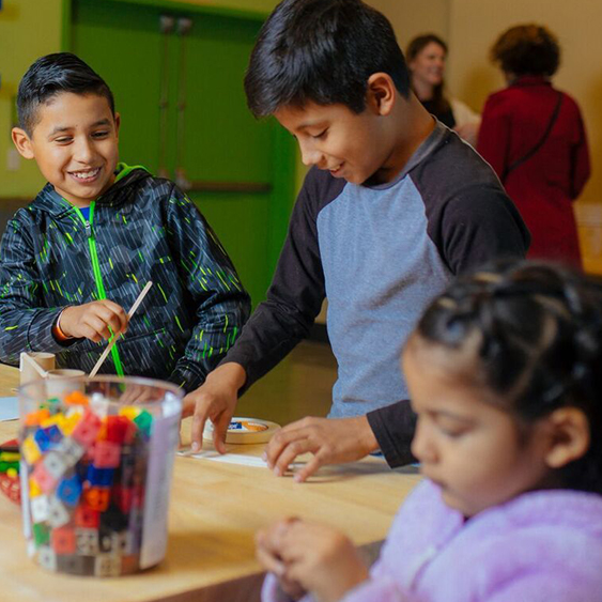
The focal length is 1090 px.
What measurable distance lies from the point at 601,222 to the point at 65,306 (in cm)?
402

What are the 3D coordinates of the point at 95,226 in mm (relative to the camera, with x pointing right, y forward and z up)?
(-398, 2108, 145)

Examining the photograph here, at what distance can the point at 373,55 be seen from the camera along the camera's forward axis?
1.50m

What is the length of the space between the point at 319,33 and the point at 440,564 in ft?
2.63

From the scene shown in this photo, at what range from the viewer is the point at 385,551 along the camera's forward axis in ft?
3.44

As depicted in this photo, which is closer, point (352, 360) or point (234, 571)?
point (234, 571)

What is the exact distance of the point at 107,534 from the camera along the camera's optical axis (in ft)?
3.38

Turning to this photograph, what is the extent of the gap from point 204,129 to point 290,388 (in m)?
2.01

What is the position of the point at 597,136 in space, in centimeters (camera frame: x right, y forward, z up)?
(155, 566, 86)

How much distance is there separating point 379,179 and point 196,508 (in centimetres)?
61

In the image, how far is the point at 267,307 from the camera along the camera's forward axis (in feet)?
5.87

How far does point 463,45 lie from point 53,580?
5.65 m

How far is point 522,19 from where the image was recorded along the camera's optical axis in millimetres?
5932

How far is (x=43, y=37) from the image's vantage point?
586 cm

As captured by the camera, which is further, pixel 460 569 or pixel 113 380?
pixel 113 380

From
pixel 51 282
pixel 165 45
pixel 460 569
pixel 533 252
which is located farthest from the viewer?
pixel 165 45

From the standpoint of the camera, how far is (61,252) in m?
2.12

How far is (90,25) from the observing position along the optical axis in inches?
245

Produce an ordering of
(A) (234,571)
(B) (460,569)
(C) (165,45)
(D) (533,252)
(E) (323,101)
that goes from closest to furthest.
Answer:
(B) (460,569)
(A) (234,571)
(E) (323,101)
(D) (533,252)
(C) (165,45)

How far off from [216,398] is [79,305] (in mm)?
514

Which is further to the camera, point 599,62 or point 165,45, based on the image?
point 165,45

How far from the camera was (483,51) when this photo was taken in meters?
6.17

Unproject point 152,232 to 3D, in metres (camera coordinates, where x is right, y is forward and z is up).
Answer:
(-0.29, 2.10, 0.13)
